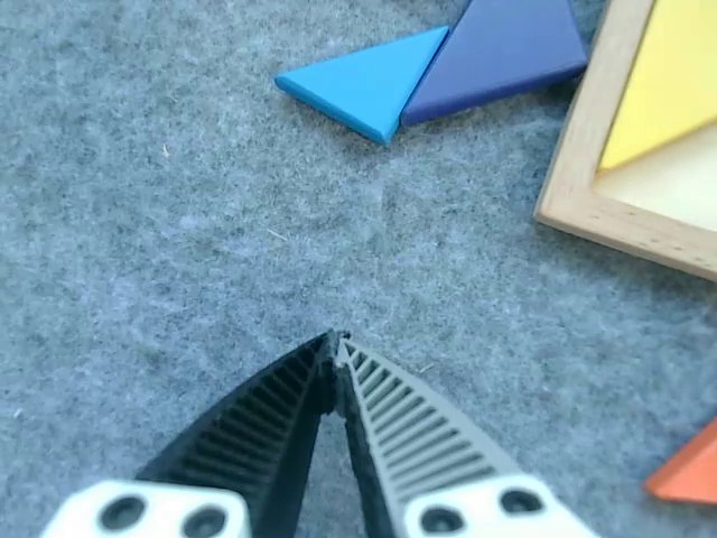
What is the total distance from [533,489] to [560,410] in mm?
55

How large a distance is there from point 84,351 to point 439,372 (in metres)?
0.098

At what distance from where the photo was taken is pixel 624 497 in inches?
4.79

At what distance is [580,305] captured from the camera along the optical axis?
0.126 meters

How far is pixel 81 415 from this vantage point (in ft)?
0.461

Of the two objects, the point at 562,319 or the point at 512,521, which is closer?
the point at 512,521

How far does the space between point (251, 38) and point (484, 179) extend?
7.5 centimetres

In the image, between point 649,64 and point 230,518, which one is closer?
point 230,518

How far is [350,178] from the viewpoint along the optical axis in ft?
0.442

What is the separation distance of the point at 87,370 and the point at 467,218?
0.112 meters

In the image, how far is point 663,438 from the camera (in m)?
0.122

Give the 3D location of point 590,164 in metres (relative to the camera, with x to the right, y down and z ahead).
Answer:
(0.053, -0.024, 0.117)

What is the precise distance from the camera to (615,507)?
12.2 centimetres

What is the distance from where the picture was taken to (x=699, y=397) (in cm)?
12.1

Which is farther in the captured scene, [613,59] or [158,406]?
[158,406]

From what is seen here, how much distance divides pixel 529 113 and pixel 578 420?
78mm

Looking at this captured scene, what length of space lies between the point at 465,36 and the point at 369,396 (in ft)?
0.296

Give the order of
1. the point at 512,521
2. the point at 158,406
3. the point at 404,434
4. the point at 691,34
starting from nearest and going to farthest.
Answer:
the point at 512,521 → the point at 404,434 → the point at 691,34 → the point at 158,406

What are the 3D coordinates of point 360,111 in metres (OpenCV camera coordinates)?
(0.000, -0.039, 0.126)

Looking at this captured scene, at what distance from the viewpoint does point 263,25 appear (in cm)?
14.0

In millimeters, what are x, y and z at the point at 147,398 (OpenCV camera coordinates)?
(-58, 35, 139)

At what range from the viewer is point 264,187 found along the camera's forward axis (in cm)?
13.7

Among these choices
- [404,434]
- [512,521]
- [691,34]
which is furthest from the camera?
[691,34]
